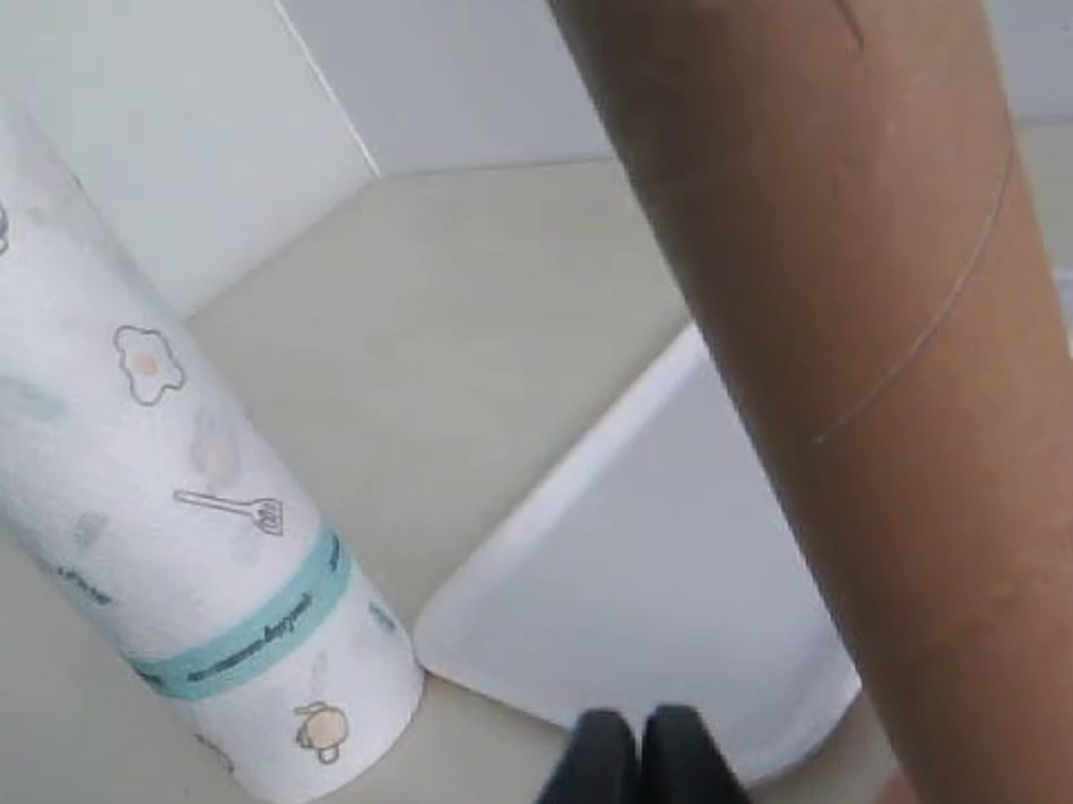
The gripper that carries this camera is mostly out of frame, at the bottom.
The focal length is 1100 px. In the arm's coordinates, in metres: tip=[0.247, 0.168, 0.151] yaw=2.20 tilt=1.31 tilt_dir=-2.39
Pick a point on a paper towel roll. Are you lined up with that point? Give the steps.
Paper towel roll: at (81, 416)
Spot straight below the gripper: below the image
Error right in the image ~ -0.181 m
Error up in the image ~ 0.198 m
Image right, in the arm's axes = (cos(yaw), sin(yaw)) = (cos(2.20), sin(2.20)) = (-0.589, 0.808)
Image up, in the arm's axes = (-sin(yaw), cos(yaw)) = (-0.808, -0.589)
Move = error right * image right + error up * image up = -0.181 * (-0.589, 0.808) + 0.198 * (-0.808, -0.589) = (-0.053, -0.263) m
New position = tip + move = (0.247, 0.168) + (-0.053, -0.263) = (0.194, -0.095) m
Distance to move = sqrt((-0.053)**2 + (-0.263)**2) = 0.268 m
Lined up (within 0.02 m)? 0.268 >= 0.02, so no
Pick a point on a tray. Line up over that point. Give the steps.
Tray: at (645, 582)
Spot straight below the gripper: below the image
Error right in the image ~ -0.071 m
Error up in the image ~ 0.240 m
Image right, in the arm's axes = (cos(yaw), sin(yaw)) = (cos(2.20), sin(2.20)) = (-0.589, 0.808)
Image up, in the arm's axes = (-sin(yaw), cos(yaw)) = (-0.808, -0.589)
Move = error right * image right + error up * image up = -0.071 * (-0.589, 0.808) + 0.240 * (-0.808, -0.589) = (-0.152, -0.199) m
New position = tip + move = (0.247, 0.168) + (-0.152, -0.199) = (0.095, -0.031) m
Distance to move = sqrt((-0.152)**2 + (-0.199)**2) = 0.250 m
Lined up before moving (within 0.02 m)? 0.250 >= 0.02, so no
